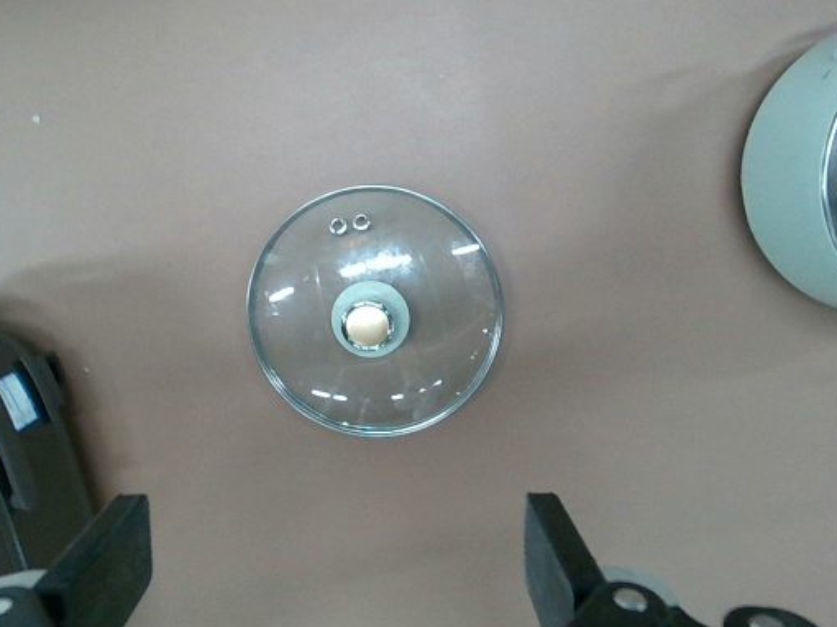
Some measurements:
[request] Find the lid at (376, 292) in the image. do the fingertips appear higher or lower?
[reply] Lower.
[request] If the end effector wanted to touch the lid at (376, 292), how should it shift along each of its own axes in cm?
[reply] 0.7 cm to the right / 0.5 cm up / 40.3 cm forward.
